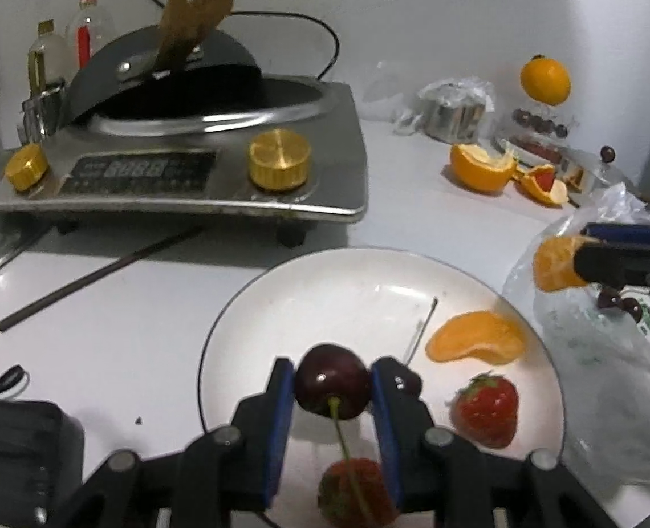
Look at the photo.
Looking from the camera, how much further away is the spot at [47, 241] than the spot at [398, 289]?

Approximately 3.5 cm.

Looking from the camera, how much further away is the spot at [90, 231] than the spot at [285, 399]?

Approximately 17.7 cm.

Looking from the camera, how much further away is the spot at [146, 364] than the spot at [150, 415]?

Approximately 2.5 cm.

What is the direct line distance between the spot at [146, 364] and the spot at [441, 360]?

Approximately 17.1 cm.

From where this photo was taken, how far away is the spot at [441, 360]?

Approximately 18.6 cm.

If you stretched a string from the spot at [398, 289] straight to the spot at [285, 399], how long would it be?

Approximately 14.3 cm.

